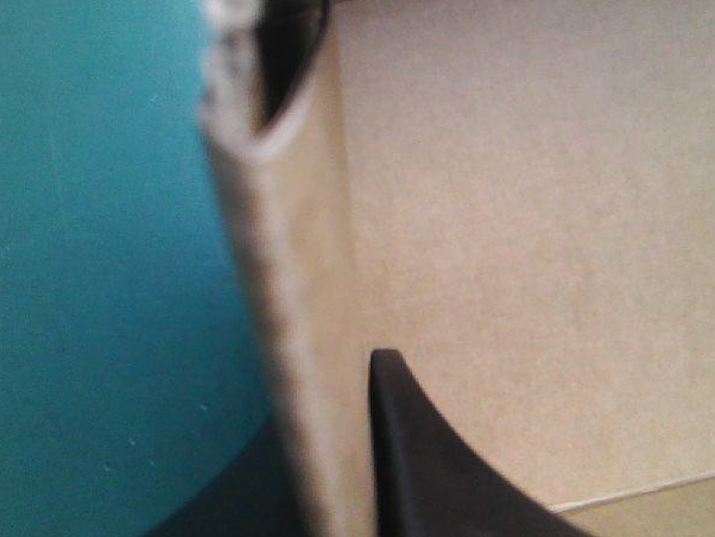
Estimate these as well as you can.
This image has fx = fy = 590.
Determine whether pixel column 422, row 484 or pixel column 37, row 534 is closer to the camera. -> Pixel column 422, row 484.
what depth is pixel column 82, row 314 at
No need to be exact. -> Around 219 mm.
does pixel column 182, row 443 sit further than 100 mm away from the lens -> Yes
